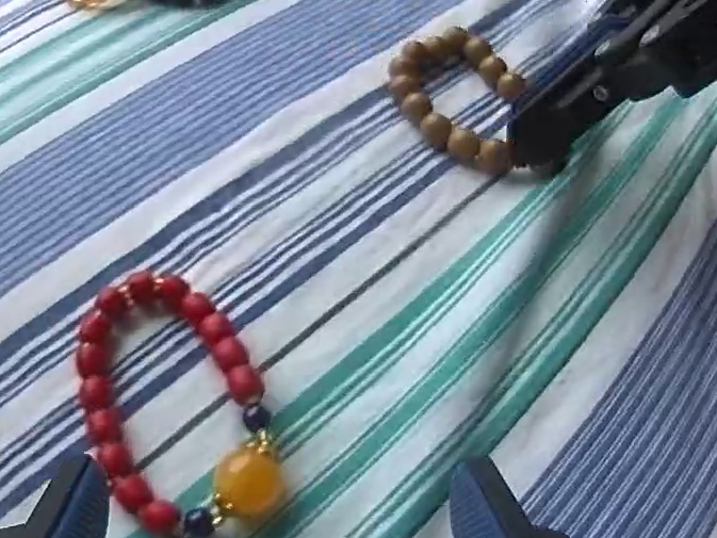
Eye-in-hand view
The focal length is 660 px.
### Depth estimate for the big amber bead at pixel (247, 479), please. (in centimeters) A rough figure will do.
15 centimeters.

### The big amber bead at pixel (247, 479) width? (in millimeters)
18 millimeters.

